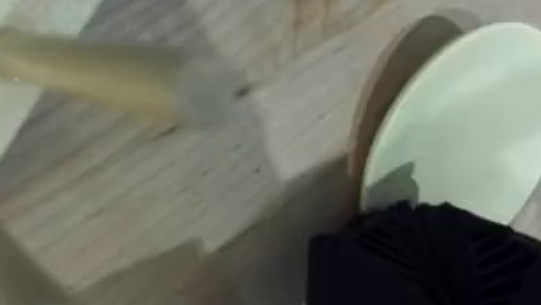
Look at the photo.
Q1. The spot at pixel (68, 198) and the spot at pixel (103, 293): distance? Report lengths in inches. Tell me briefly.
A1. Between the spot at pixel (68, 198) and the spot at pixel (103, 293), the distance is 1.1 in.

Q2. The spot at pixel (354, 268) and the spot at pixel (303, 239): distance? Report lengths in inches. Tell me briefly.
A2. Between the spot at pixel (354, 268) and the spot at pixel (303, 239), the distance is 1.3 in.

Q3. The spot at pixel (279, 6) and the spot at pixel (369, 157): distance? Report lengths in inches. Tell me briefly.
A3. Between the spot at pixel (279, 6) and the spot at pixel (369, 157), the distance is 2.5 in.

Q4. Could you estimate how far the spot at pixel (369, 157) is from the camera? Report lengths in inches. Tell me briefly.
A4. The spot at pixel (369, 157) is at a depth of 7.1 in.

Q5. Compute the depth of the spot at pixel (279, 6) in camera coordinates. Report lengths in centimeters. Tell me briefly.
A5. From the lens, the spot at pixel (279, 6) is about 14.4 cm away.

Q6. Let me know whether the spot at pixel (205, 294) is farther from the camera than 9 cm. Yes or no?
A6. yes

